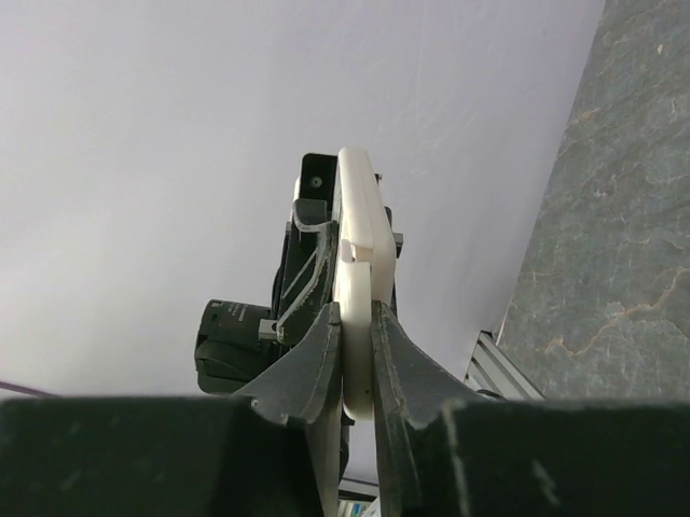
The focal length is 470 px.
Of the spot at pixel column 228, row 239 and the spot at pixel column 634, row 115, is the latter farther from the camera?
No.
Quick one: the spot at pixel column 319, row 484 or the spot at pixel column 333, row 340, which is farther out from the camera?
The spot at pixel column 333, row 340.
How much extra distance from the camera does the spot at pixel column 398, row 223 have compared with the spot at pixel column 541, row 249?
0.089 m.
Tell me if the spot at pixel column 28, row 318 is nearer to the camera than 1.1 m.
Yes.
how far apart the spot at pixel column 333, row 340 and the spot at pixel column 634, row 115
0.487 m.
